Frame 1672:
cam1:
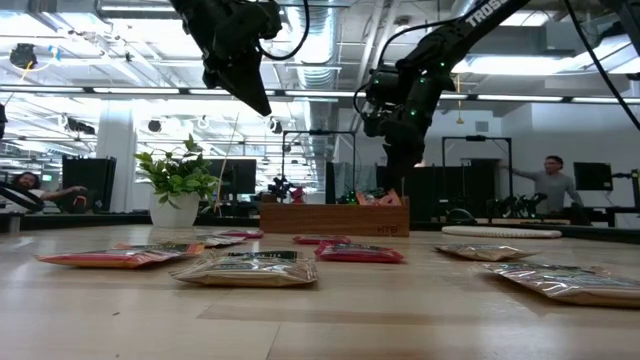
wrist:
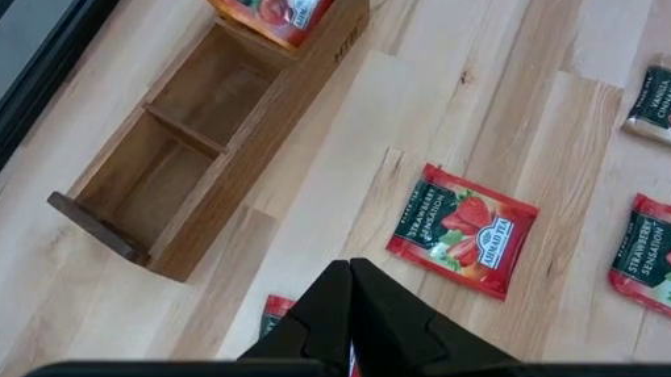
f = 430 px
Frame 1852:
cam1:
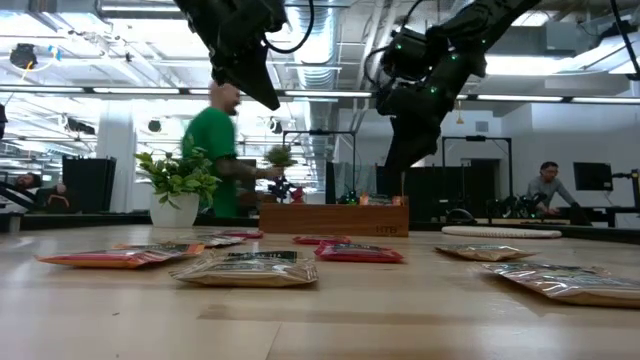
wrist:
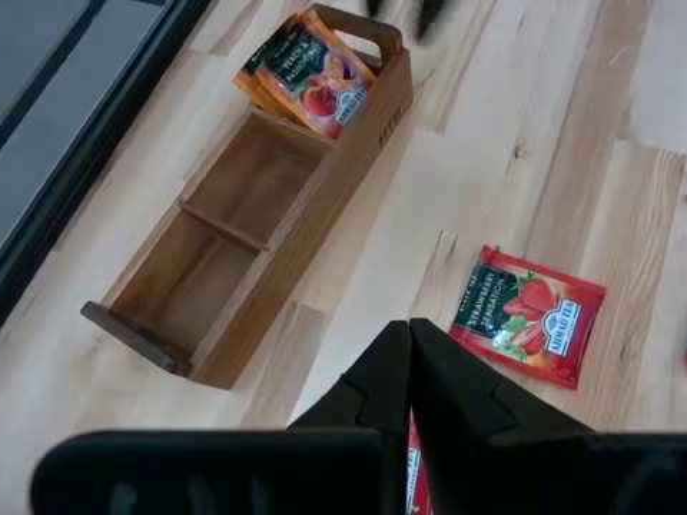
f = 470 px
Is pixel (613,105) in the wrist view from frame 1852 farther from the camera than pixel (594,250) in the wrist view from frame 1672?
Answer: yes
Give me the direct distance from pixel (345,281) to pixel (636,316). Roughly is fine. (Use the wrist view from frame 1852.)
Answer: around 7 inches
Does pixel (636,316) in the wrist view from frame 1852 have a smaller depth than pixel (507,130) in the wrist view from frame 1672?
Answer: yes
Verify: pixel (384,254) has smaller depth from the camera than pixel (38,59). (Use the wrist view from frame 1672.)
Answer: yes
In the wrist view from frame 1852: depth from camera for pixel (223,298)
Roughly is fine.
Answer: around 12 inches
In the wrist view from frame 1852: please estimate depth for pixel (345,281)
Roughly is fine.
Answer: around 12 inches
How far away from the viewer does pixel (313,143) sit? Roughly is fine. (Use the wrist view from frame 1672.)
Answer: around 12 inches
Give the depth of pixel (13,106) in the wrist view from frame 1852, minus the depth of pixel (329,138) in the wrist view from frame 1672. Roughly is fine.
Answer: 58 inches
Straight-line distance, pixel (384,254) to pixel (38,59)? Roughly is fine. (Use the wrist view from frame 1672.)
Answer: around 12 inches
